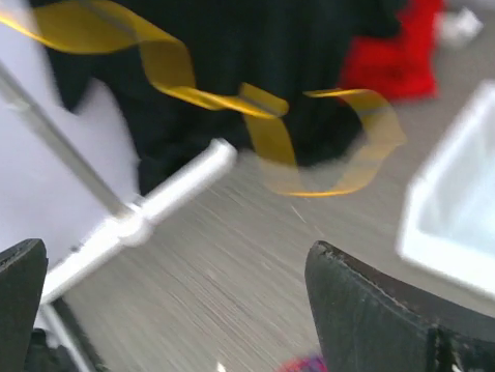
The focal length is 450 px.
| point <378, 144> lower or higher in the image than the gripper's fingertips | higher |
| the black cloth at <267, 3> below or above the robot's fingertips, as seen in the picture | above |
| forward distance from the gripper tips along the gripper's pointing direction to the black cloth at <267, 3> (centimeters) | 40.9 |
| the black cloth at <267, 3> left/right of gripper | right |
